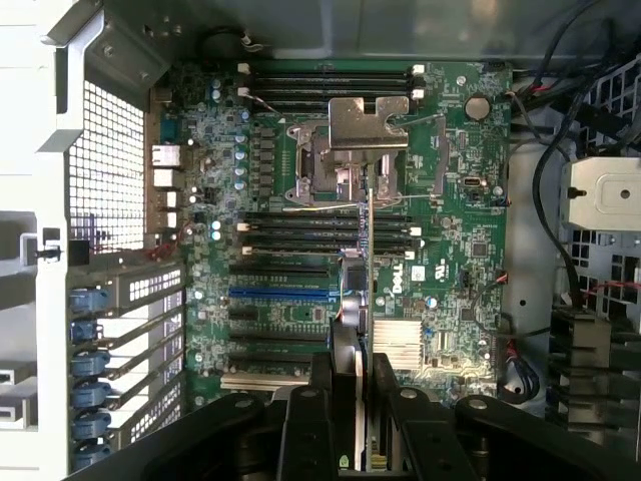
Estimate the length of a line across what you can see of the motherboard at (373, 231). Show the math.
Physical size: about 28.9 cm
Endpoints: (178, 235), (504, 230)
Size in the image = sqrt((504 - 178)^2 + (235 - 230)^2) = 326 px
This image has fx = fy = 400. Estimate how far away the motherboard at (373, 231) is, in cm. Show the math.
Distance = focal length * physical size / size in the image = 400 * 28.9 / 326 = 35.5 cm
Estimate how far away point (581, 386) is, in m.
0.27
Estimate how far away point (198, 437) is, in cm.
8.5
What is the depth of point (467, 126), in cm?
33.8
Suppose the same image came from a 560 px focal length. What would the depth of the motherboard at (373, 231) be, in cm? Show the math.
Distance = focal length * physical size / size in the image = 560 * 28.9 / 326 = 49.6 cm
